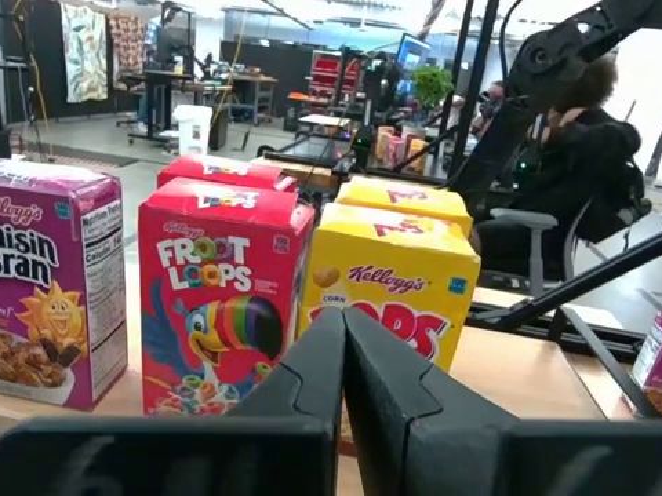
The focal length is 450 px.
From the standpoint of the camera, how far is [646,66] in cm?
429.4

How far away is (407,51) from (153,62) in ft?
10.77

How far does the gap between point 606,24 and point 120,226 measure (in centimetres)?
51.0

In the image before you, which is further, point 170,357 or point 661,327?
point 661,327

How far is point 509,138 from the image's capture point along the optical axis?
56.5 cm

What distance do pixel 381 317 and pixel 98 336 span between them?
0.14 m

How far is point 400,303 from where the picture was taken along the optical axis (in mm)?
202

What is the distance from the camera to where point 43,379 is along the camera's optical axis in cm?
22.1

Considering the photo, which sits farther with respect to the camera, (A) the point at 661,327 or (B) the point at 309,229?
(A) the point at 661,327

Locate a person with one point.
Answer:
(578, 138)

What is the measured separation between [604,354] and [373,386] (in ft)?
0.96

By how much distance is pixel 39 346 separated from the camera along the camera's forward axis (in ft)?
0.70

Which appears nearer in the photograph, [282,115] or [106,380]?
[106,380]

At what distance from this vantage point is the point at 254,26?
4.82 metres

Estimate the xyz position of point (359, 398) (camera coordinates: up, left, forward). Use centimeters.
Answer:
(-2.9, -0.5, 8.5)

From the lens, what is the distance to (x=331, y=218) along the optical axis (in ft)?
0.67

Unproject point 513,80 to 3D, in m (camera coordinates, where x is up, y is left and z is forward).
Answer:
(0.197, -0.214, 0.537)

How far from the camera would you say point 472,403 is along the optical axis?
0.207 feet
